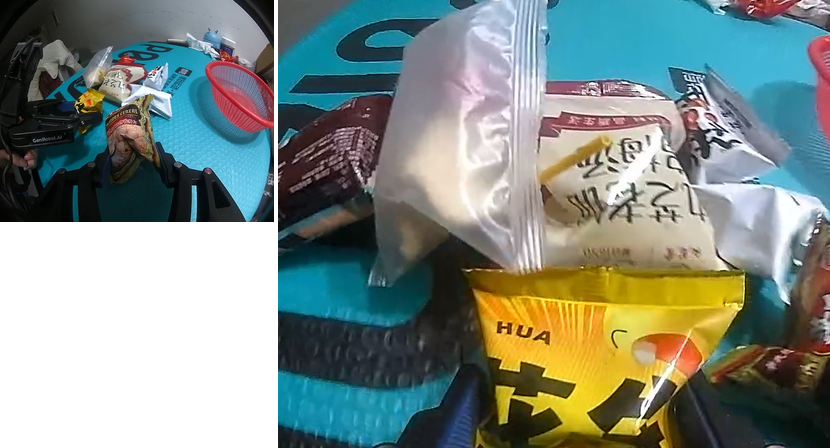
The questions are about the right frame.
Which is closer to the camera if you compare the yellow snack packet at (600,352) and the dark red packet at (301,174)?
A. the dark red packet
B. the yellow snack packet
B
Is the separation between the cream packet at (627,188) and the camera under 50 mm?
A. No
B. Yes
A
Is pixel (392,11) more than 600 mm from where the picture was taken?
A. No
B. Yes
A
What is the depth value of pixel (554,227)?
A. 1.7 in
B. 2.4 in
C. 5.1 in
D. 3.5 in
C
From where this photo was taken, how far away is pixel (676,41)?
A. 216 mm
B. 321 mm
B
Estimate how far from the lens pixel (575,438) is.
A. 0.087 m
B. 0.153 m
A
